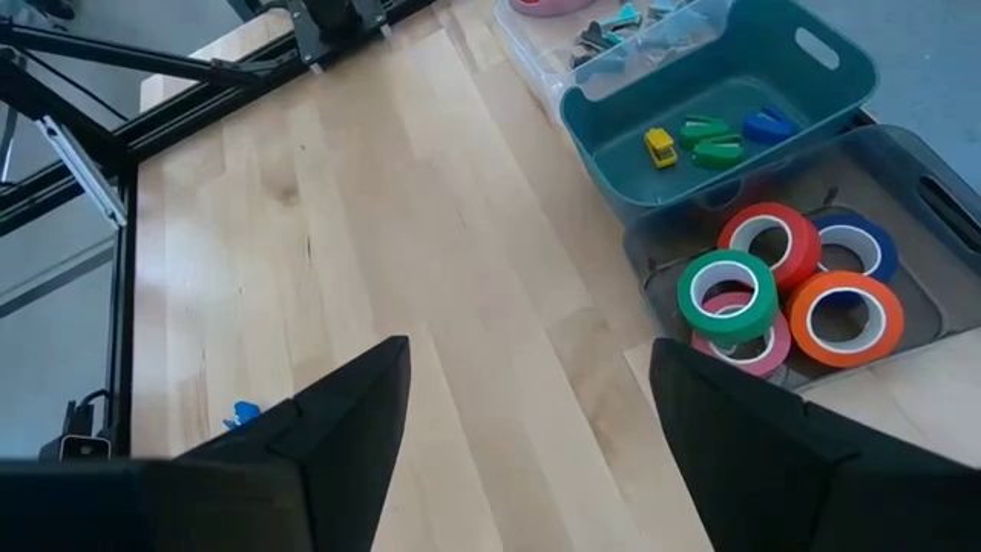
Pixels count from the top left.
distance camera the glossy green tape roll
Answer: 0.341 m
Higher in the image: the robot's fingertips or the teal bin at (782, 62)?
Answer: the teal bin at (782, 62)
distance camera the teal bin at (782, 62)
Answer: 0.423 m
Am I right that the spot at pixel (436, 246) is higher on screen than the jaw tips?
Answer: yes
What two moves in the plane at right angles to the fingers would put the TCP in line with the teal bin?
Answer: 0.239 m to the right, then 0.077 m up
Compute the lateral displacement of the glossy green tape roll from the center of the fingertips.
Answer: 0.152 m to the right
